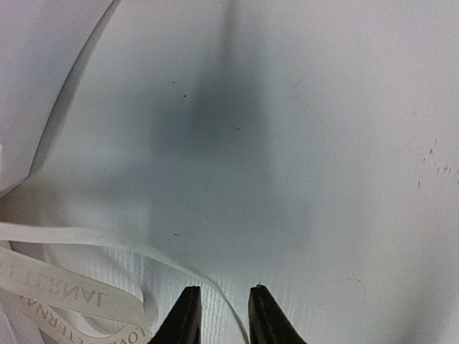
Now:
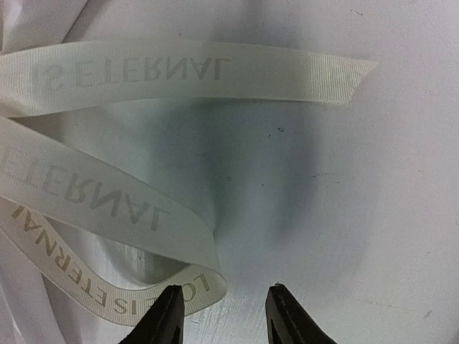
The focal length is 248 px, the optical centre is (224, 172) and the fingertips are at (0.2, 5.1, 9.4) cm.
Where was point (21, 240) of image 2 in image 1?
[26, 311]
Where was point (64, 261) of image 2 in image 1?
[54, 322]
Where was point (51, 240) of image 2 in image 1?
[45, 309]
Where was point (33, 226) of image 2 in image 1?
[33, 302]
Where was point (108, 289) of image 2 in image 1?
[84, 338]
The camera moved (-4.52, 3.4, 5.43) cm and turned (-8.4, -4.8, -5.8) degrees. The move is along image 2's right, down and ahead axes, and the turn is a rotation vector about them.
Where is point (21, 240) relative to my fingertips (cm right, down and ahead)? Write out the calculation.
Match in image 1: (26, 311)
Lens distortion: too large to triangulate
Depth ≈ 7.5 cm
Right of the camera ≈ -8.4 cm
Down from the camera ≈ 2.8 cm
Offset = (right, down, depth) − fingertips = (-8.4, 2.8, 7.5) − (0.2, 5.1, 9.4) = (-8.6, -2.3, -1.9) cm
Between the fingers? no
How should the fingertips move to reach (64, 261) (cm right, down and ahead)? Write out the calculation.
Match in image 1: (54, 322)
Lens distortion: too large to triangulate
Depth ≈ 9.1 cm
Right of the camera ≈ -7.3 cm
Down from the camera ≈ 4.1 cm
Offset = (right, down, depth) − fingertips = (-7.3, 4.1, 9.1) − (0.2, 5.1, 9.4) = (-7.5, -1.0, -0.3) cm
Between the fingers? no
